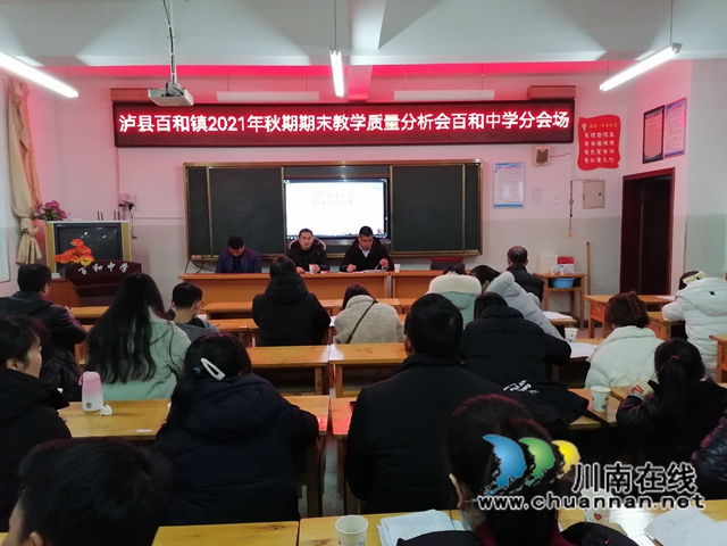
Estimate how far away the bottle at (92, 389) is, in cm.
205.6
